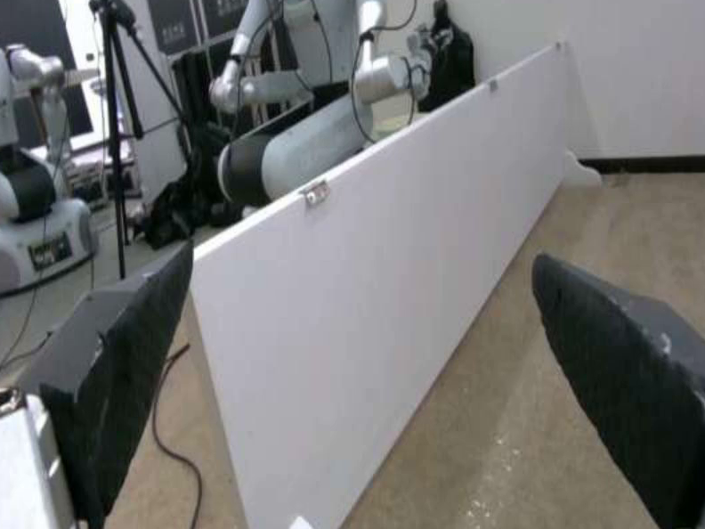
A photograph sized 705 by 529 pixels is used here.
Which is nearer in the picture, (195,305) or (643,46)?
(195,305)

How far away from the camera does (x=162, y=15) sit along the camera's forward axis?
11.317 ft

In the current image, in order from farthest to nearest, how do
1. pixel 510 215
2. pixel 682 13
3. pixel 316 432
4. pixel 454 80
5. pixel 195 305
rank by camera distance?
1. pixel 454 80
2. pixel 682 13
3. pixel 510 215
4. pixel 316 432
5. pixel 195 305

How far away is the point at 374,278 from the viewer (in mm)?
719

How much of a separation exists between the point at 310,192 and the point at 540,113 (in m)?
1.125

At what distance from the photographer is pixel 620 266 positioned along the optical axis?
1.178 metres

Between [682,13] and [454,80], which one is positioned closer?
[682,13]

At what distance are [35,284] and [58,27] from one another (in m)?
2.786

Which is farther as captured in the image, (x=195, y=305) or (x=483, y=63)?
(x=483, y=63)

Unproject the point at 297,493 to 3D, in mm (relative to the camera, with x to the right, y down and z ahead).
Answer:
(-76, 237, 591)

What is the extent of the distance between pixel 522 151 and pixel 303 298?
0.959 m

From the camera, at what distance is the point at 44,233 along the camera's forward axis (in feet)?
6.526

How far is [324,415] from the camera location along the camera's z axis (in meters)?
0.632

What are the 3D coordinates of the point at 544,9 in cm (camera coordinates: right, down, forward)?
(75.5, -75.7, 174.2)

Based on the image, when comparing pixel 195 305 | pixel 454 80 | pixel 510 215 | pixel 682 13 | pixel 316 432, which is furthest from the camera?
pixel 454 80

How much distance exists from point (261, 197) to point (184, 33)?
2.730 metres

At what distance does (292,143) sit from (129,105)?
120.5 centimetres

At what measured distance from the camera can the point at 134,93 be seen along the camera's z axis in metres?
2.101

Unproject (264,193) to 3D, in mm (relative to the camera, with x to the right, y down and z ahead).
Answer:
(-241, -145, 1169)

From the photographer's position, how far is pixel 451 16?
195.6 cm

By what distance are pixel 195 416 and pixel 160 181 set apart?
1.898m

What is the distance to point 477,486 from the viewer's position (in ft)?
2.358

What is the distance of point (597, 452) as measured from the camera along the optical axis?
0.735 metres
